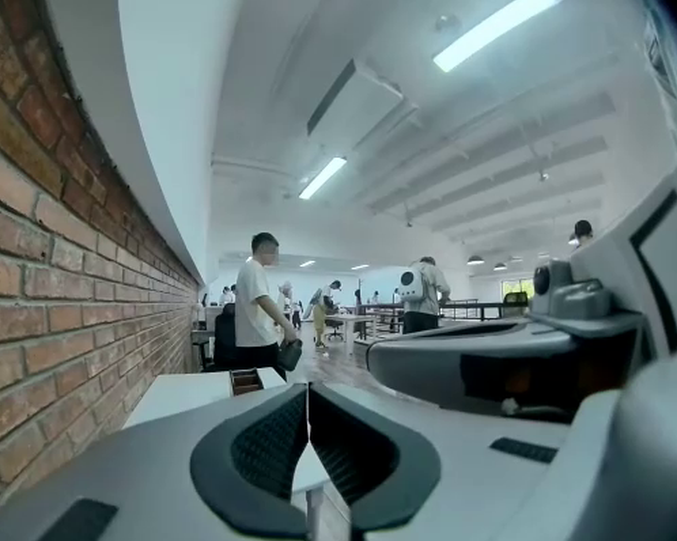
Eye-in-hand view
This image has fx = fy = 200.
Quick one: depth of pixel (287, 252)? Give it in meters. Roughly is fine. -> 3.81 meters
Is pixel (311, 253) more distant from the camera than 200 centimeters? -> Yes
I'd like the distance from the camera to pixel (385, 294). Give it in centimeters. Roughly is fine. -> 506 centimeters
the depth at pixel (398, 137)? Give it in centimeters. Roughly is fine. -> 261 centimeters
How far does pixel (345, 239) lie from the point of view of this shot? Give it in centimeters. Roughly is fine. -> 442 centimeters
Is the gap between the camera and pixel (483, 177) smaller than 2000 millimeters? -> No
